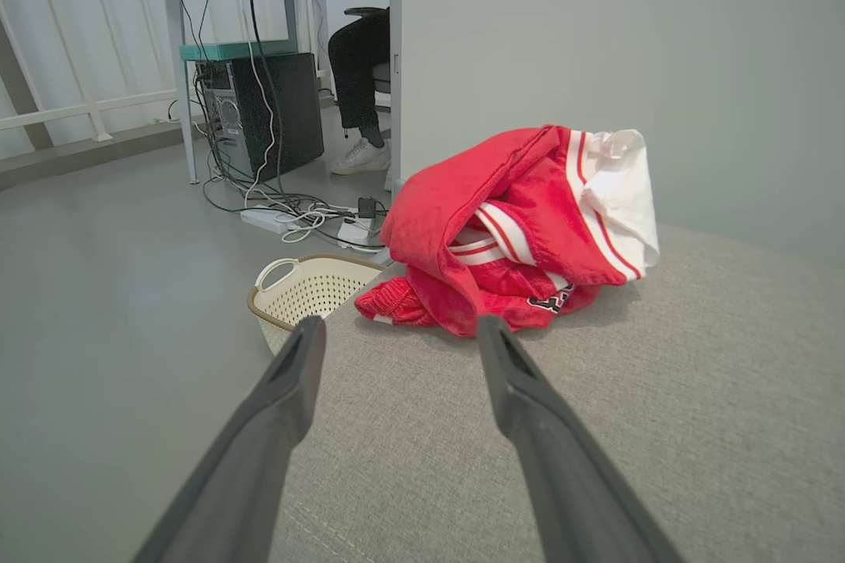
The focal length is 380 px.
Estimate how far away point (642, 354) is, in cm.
25.6
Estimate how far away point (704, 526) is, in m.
0.171
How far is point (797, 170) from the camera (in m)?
0.541
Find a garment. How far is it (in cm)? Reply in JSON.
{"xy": [520, 227], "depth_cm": 25.2}
